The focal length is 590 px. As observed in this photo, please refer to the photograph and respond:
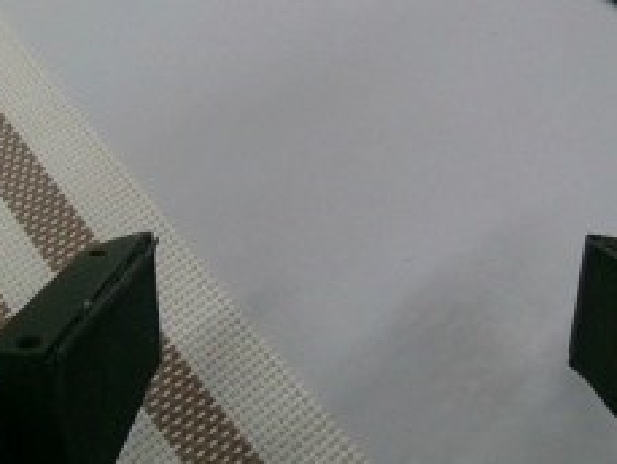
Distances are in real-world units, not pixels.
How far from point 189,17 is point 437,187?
0.268 ft

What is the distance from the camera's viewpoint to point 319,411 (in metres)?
0.11

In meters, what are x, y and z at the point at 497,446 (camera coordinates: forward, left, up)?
(0.108, -0.035, -0.040)

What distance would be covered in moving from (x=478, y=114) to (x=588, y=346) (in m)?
0.06

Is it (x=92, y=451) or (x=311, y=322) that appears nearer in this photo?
(x=92, y=451)

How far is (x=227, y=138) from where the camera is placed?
0.14 metres

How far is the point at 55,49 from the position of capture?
0.508 ft

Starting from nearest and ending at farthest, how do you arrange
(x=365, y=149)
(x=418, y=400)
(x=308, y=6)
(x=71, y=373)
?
(x=71, y=373), (x=418, y=400), (x=365, y=149), (x=308, y=6)

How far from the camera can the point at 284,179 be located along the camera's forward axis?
0.14 m

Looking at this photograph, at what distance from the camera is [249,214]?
5.15 inches

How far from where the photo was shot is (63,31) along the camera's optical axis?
157 millimetres

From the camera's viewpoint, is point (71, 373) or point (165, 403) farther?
point (165, 403)

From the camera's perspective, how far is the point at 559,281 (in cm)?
12.1

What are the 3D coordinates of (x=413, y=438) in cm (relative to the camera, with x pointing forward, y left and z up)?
(10.9, -2.0, -3.9)

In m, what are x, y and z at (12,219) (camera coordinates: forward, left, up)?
(0.132, 0.067, 0.003)

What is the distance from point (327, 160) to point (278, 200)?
0.60 inches

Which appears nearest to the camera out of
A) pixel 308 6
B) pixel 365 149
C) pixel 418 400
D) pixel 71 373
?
pixel 71 373

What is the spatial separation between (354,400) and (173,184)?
63mm

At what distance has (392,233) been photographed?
12.8cm

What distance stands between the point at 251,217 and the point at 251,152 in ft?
0.06

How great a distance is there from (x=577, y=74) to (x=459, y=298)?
0.226ft

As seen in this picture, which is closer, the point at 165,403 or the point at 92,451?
the point at 92,451

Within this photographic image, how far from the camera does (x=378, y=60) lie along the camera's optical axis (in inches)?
5.87
